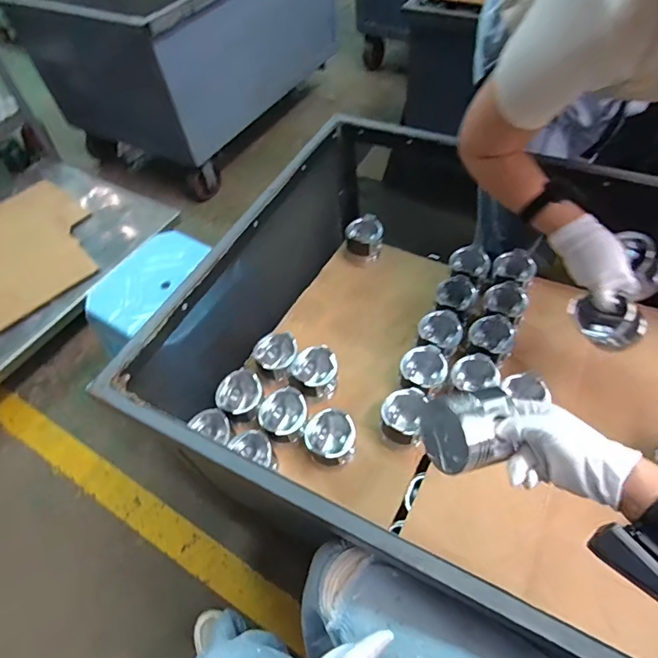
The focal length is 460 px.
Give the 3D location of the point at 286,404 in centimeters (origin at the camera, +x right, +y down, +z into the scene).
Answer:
(-7.6, 13.8, 83.6)

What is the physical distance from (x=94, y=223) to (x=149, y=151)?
1.269 ft

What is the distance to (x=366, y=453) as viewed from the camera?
0.83m

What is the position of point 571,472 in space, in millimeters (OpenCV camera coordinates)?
(231, 137, 439)

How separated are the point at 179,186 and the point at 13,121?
63.9cm

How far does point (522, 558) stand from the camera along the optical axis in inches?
28.32

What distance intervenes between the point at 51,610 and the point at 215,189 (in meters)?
1.41

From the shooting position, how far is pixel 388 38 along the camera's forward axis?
7.337 feet

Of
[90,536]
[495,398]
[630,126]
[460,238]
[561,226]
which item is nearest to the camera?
[495,398]

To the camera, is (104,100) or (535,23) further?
(104,100)

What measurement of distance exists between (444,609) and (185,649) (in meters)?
0.79

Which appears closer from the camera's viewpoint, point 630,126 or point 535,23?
point 535,23

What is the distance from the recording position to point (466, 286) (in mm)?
918

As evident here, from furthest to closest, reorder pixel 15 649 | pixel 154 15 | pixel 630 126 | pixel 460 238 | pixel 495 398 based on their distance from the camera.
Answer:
1. pixel 460 238
2. pixel 154 15
3. pixel 15 649
4. pixel 630 126
5. pixel 495 398

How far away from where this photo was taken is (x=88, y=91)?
1.72 meters

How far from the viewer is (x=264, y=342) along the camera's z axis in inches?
35.03

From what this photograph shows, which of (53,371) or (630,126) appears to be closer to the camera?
(630,126)

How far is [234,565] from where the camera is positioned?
1068 mm

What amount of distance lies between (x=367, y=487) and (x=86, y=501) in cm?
82.2

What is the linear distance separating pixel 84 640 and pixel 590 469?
1111 mm

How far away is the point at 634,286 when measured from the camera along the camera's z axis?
65.5 cm

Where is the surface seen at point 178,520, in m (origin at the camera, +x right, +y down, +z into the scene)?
(-0.377, 0.478, 1.151)

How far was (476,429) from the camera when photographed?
466 mm
